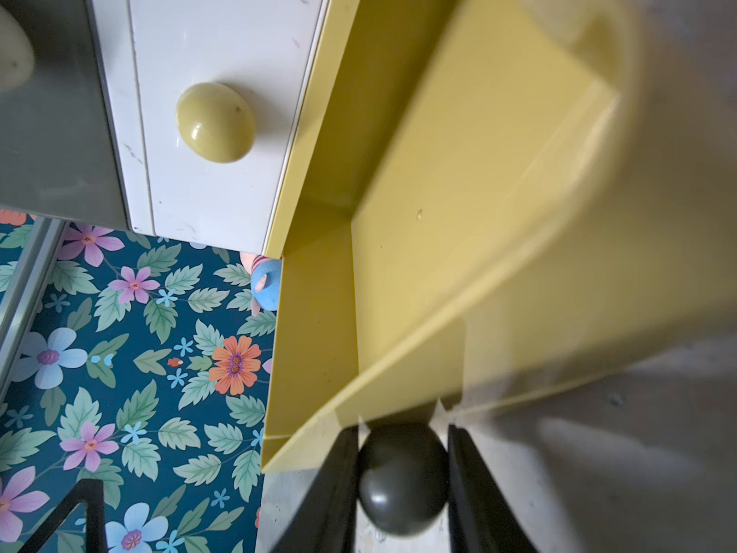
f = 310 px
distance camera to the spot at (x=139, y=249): 64.0 centimeters.
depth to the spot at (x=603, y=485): 7.4 centimeters.
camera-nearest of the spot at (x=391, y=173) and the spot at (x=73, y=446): The spot at (x=391, y=173).
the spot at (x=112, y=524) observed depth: 54.7 centimeters.
